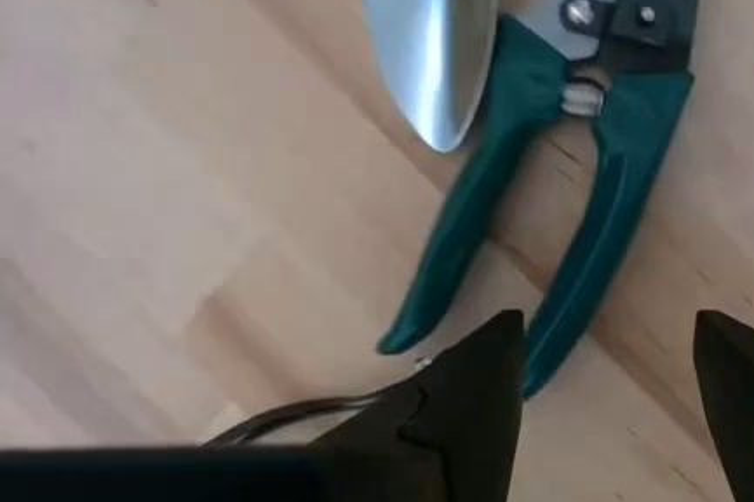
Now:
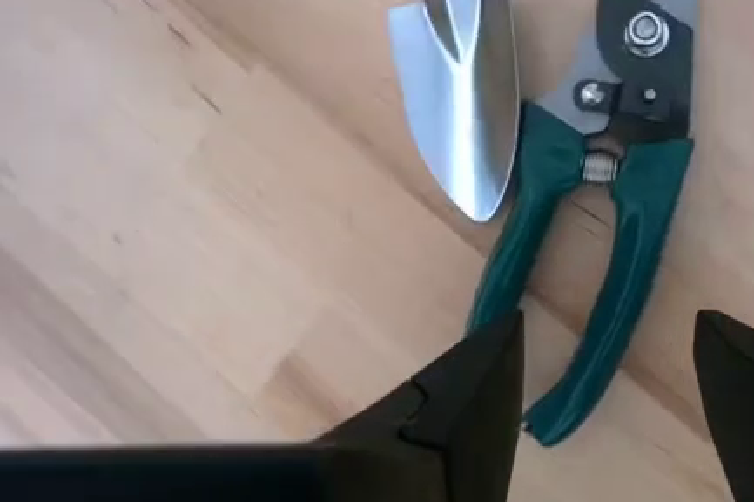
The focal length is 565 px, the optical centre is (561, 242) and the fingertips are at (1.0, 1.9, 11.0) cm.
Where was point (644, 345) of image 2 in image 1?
[615, 307]
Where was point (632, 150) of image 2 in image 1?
[621, 82]
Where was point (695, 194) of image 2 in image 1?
[688, 137]
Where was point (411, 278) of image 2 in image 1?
[359, 211]
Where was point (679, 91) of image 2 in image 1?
[682, 16]
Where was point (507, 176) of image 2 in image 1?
[476, 101]
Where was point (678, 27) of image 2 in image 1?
out of view
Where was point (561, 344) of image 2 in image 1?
[522, 299]
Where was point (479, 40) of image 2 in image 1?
out of view
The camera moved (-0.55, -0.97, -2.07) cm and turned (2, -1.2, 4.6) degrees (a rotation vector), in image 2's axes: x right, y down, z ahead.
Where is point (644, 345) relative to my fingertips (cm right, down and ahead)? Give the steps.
In image 1: (615, 307)
Lens distortion: small
With the camera's turn undone = (615, 307) rotated by (-2, 1.2, -4.6) degrees = (633, 322)
Shift in y = 322 - 345 = -23 px
Pixels from centre = 322 - 242 = 80 px
Depth = (focal length * move down - pixels from centre * move ahead) / shift = (565 * (-0.97) - 80 * (-2.07)) / (-23) = (-548.05 - (-165.6)) / (-23) = -382.45 / (-23) = 16.6 cm
Right of the camera = (x - centre x) * depth / focal length = (644 - 561) * 16.6 / 565 = 2.4 cm
Down from the camera = (y - centre y) * depth / focal length = (345 - 242) * 16.6 / 565 = 3.0 cm
From the fingertips = (right, down, depth) - fingertips = (2.4, 3.0, 16.6) - (1.0, 1.9, 11.0) = (1.4, 1.1, 5.6) cm
Between the fingers? no
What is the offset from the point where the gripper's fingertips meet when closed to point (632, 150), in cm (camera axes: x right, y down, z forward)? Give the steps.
In image 1: (621, 82)
Lens distortion: small
With the camera's turn undone = (621, 82) rotated by (-2, 1.2, -4.6) degrees = (620, 98)
Shift in y = 98 - 150 = -52 px
Pixels from centre = 98 - 242 = -144 px
Depth = (focal length * move down - pixels from centre * move ahead) / shift = (565 * (-0.97) - (-144) * (-2.07)) / (-52) = (-548.05 - 298.08) / (-52) = -846.13 / (-52) = 16.3 cm
Right of the camera = (x - centre x) * depth / focal length = (632 - 561) * 16.3 / 565 = 2.0 cm
Down from the camera = (y - centre y) * depth / focal length = (150 - 242) * 16.3 / 565 = -2.7 cm
From the fingertips = (right, down, depth) - fingertips = (2.0, -2.7, 16.3) - (1.0, 1.9, 11.0) = (1.0, -4.6, 5.3) cm
Between the fingers? no
